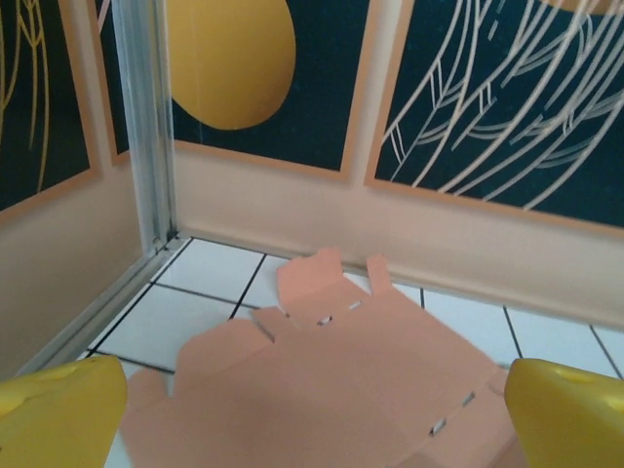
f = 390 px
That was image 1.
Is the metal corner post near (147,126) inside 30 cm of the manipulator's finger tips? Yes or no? no
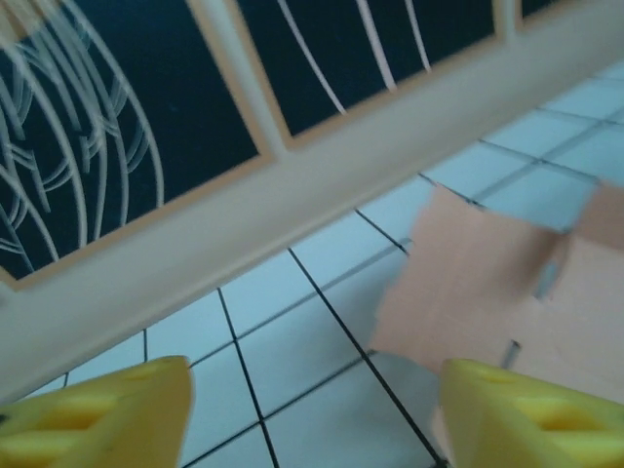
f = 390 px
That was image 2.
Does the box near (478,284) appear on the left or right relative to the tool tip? right
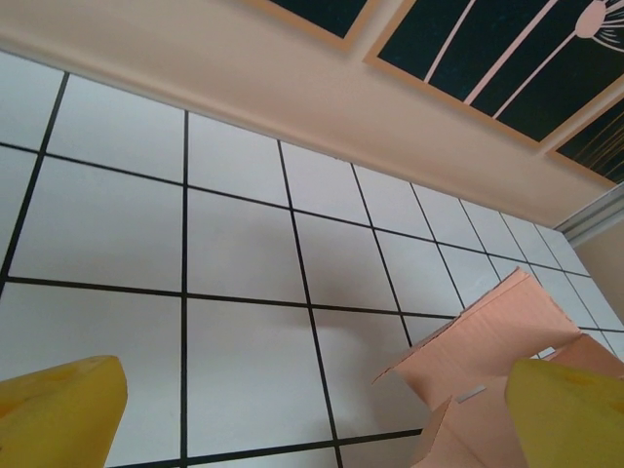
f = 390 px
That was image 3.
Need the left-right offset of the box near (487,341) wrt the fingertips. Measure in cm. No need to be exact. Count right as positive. +9
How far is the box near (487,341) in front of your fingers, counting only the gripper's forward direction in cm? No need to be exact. 9
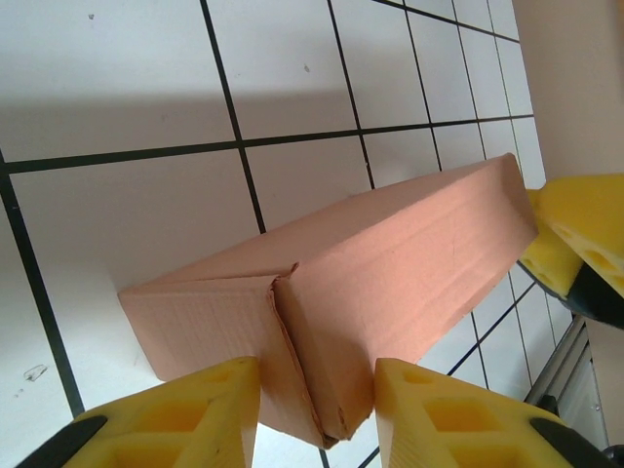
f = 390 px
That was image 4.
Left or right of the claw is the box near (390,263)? right
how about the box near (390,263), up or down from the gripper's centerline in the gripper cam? up
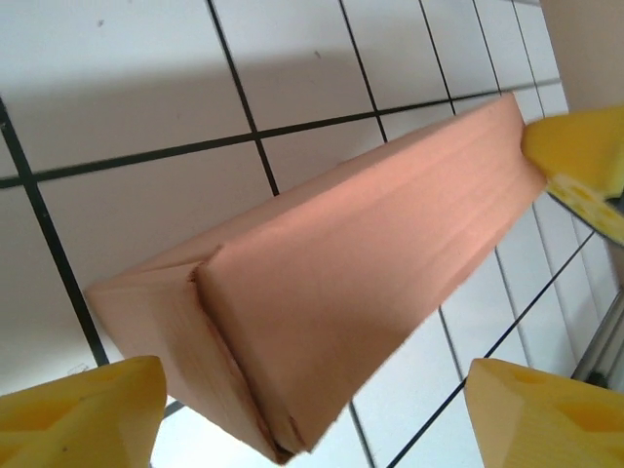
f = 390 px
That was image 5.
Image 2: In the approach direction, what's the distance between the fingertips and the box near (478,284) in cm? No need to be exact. 11
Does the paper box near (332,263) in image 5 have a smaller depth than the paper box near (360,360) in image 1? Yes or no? yes
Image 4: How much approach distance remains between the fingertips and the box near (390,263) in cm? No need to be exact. 2
